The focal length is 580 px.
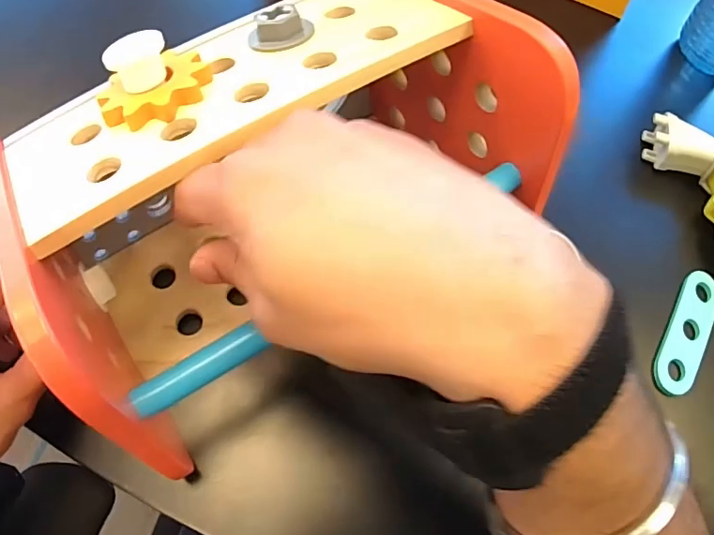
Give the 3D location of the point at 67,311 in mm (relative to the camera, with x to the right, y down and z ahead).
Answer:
(-116, 19, 212)

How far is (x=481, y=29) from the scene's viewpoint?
0.255m

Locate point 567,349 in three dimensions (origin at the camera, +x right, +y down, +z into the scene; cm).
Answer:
(5.5, 2.2, 14.4)

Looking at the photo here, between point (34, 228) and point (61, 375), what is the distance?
2.58 inches

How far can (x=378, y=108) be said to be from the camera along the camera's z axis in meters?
0.386

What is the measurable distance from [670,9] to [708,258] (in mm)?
271

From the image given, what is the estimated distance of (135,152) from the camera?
0.219 m

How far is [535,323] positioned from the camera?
0.142m

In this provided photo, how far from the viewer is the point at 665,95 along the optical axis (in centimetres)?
49.5

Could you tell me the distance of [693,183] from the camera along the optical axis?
0.421m

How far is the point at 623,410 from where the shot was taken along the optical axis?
0.502ft

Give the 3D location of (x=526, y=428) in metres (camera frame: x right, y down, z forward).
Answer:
(0.046, 0.043, 0.147)

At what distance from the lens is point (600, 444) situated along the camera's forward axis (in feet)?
0.492

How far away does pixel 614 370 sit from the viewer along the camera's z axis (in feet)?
0.504
